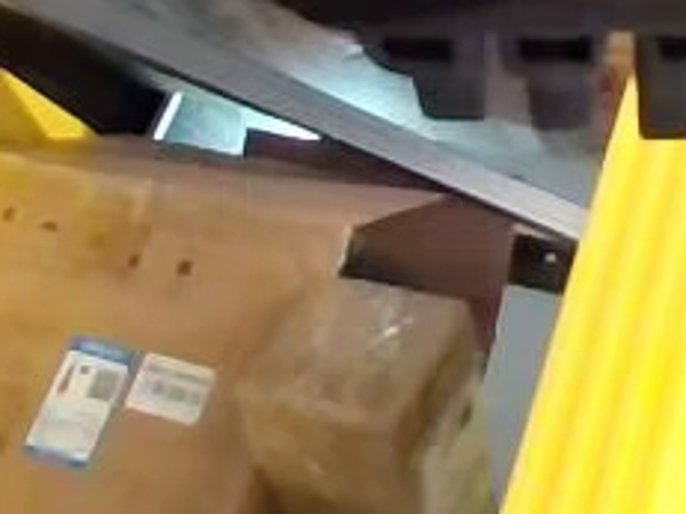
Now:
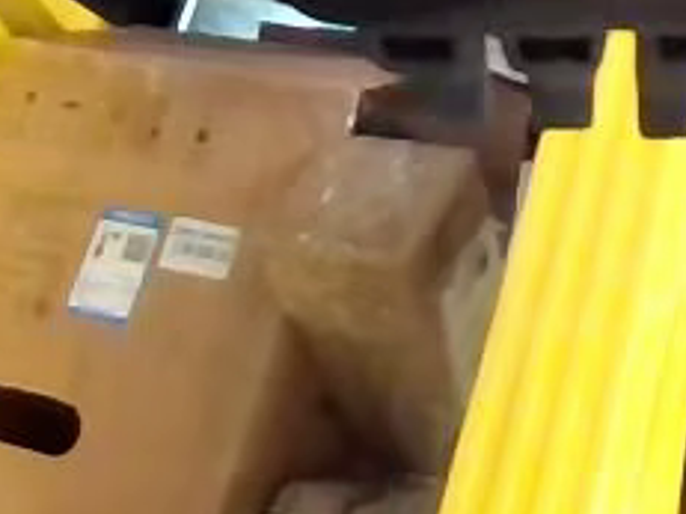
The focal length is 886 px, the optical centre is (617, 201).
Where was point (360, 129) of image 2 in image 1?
[351, 271]
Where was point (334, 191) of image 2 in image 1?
[319, 337]
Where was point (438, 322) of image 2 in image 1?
[417, 485]
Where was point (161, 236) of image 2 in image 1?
[131, 373]
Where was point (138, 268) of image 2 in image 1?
[103, 407]
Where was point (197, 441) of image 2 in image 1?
out of view
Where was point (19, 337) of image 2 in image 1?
out of view
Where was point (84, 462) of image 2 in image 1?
out of view
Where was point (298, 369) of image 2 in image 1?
out of view
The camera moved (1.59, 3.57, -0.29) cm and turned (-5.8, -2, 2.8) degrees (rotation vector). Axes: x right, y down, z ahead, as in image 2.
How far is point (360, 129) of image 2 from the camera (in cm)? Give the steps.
Match in image 1: (351, 271)
Lens distortion: small
With the camera's turn undone = (351, 271) rotated by (5.8, 2, -2.8) degrees = (387, 193)
Disparity in y = 193 - 129 = 64 px
Pixels from centre = 193 - 201 = -8 px
Depth = (focal length * move down - pixels from centre * move ahead) / disparity = (886 * 3.57 - (-8) * (-0.29)) / 64 = (3163.02 - 2.32) / 64 = 3160.7 / 64 = 49.4 cm
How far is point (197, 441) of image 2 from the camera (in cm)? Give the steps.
Match in image 1: out of view, so can't triangulate
Estimated depth ~ 45.9 cm
